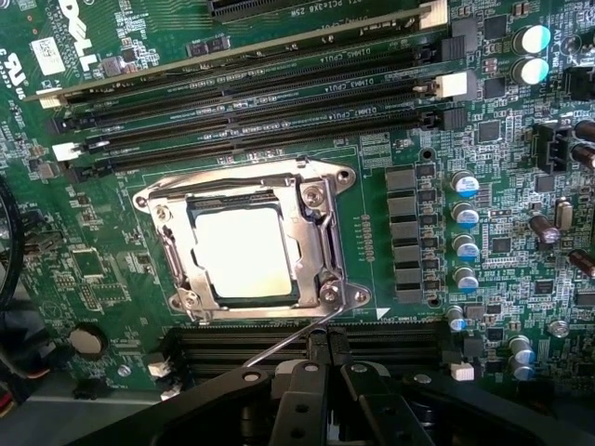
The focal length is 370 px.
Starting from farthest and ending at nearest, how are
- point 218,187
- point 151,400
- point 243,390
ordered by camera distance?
1. point 151,400
2. point 218,187
3. point 243,390

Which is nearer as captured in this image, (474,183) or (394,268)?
(474,183)

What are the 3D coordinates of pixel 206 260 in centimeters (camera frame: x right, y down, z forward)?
(-4.2, 1.5, 16.9)

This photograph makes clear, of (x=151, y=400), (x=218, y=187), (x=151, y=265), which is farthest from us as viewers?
(x=151, y=400)

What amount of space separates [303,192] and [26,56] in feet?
0.434

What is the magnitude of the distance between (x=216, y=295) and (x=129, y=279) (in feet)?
0.170

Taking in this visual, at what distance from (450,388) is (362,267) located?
75 millimetres

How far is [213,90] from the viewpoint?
0.466 feet

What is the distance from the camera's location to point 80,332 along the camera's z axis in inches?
8.21

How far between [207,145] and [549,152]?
127 millimetres

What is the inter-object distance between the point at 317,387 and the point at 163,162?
0.114 metres

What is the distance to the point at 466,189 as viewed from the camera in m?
0.132

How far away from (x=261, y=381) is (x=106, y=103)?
13.1 centimetres

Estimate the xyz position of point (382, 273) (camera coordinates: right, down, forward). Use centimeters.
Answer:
(3.8, 2.1, 16.2)

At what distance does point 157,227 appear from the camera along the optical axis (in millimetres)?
169

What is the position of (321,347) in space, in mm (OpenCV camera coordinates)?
(8, 42, 128)

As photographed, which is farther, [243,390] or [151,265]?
[151,265]

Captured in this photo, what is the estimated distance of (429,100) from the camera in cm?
13.0

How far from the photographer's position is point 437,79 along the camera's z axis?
0.372ft

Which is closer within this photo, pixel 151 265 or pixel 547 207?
pixel 547 207

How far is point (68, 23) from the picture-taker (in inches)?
5.73

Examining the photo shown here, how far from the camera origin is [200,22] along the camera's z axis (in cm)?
13.6

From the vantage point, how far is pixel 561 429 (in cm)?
7.3
